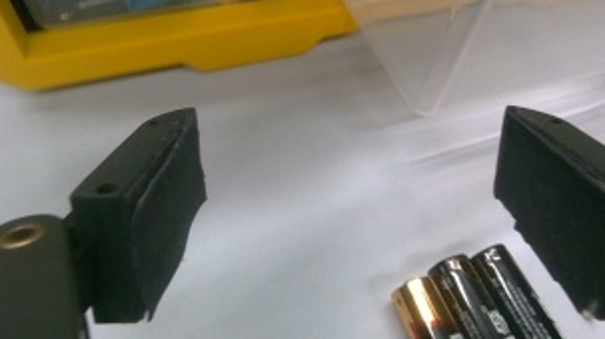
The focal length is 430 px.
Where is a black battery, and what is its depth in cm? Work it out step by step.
Position in the image: (486, 326)
Edges: (458, 318), (490, 297)
Size in pixels = √((490 − 458)² + (318 − 297)²) = 38 px
Physical size ≈ 1.2 cm
Distance = focal length × physical size / size in pixels = 430 × 1.2 / 38 = 13.6 cm
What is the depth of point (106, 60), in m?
0.167
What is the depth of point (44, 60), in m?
0.158
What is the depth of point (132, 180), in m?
0.069
